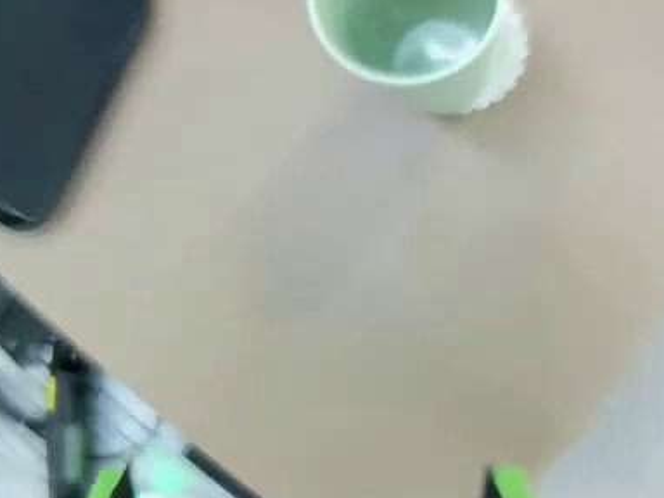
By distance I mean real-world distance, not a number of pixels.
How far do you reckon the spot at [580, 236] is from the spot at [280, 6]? About 26.6 cm.
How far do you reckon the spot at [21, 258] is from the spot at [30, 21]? About 22.0 cm.
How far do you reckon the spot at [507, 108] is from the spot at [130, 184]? About 29.2 cm.
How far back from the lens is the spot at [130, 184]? About 48.1 cm.
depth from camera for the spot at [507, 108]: About 40.1 cm.
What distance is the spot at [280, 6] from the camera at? About 43.7 cm.
